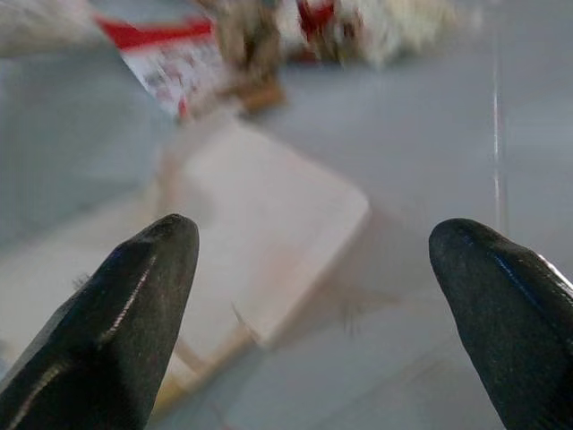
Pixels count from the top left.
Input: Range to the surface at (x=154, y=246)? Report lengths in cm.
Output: 7.7 cm
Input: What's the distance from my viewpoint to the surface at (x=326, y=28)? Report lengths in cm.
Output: 29.8 cm
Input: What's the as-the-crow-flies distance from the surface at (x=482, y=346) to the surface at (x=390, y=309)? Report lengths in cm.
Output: 9.8 cm
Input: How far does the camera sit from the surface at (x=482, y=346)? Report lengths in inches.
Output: 3.1 in
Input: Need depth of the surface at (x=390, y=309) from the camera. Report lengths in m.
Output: 0.174 m
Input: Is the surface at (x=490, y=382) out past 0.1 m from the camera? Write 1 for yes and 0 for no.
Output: 0
